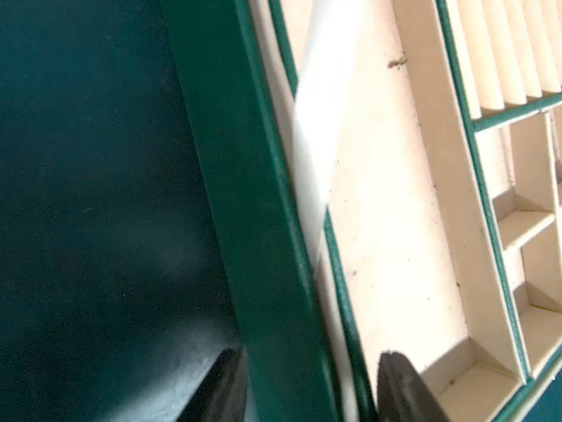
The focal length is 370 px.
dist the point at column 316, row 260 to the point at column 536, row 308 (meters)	0.13
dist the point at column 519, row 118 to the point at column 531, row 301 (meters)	0.07
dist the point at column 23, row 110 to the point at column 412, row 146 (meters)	0.12
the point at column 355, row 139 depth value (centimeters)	11
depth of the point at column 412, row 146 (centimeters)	12
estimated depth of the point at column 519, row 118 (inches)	5
